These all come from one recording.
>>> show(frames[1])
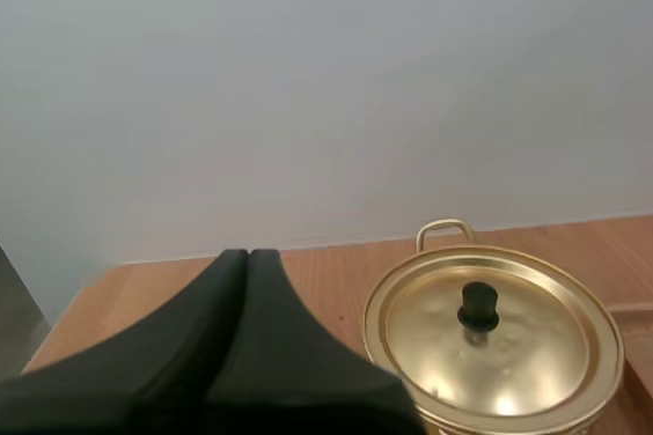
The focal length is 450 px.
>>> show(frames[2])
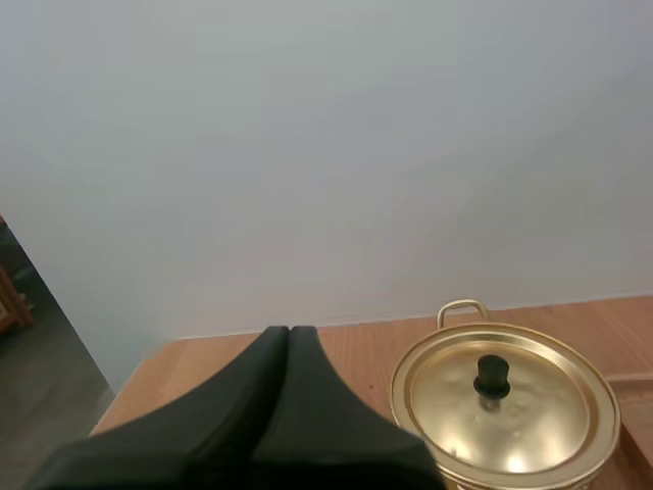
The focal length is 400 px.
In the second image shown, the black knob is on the right.
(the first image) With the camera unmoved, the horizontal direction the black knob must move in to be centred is left.
